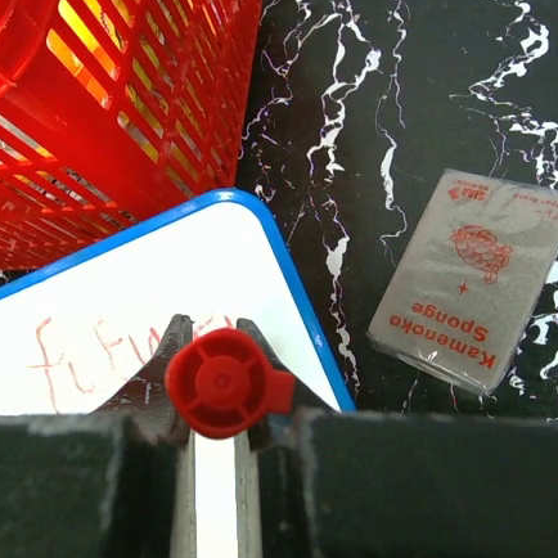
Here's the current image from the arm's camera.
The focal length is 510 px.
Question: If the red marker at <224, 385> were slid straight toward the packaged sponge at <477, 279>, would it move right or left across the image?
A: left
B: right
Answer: B

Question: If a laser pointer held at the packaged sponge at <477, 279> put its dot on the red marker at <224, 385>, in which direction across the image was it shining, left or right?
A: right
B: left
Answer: B

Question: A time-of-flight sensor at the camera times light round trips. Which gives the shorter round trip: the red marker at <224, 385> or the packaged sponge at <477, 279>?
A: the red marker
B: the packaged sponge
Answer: A

